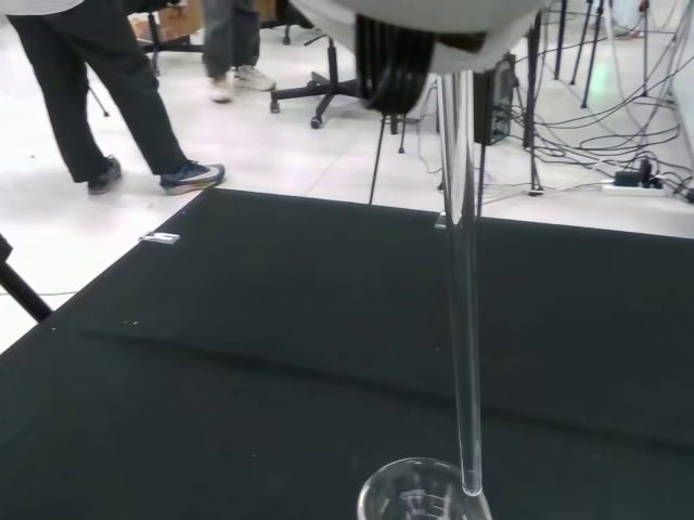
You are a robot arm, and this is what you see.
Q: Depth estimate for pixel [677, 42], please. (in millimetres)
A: ~3195mm
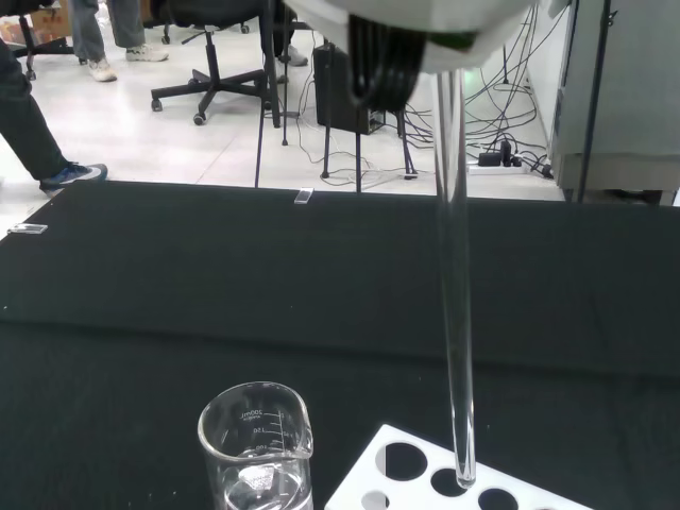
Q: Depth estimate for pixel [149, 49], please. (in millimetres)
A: ~4249mm
